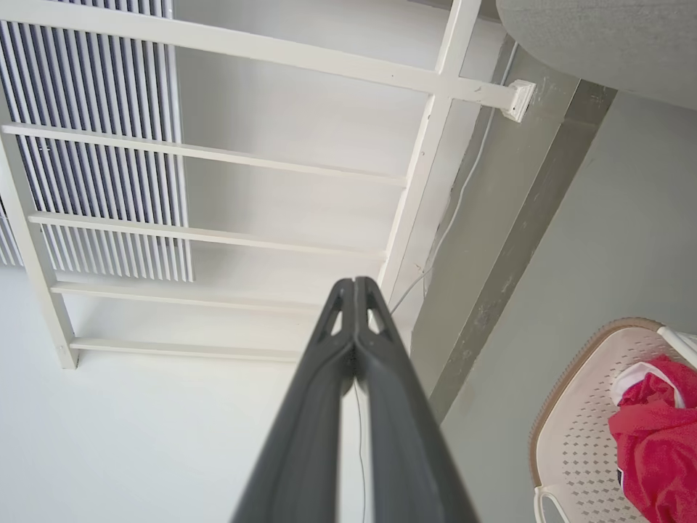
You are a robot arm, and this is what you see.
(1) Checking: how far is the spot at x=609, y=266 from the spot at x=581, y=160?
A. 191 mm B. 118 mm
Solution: A
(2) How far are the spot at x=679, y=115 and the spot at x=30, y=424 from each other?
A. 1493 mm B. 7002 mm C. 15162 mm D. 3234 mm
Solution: A
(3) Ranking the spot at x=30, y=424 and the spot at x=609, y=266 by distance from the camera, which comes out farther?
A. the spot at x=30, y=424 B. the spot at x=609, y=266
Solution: A
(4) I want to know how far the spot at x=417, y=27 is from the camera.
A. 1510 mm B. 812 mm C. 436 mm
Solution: B
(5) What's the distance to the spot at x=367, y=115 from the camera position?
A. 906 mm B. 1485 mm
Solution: A
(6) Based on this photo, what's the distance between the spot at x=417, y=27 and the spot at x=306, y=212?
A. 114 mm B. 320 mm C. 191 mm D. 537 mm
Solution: D
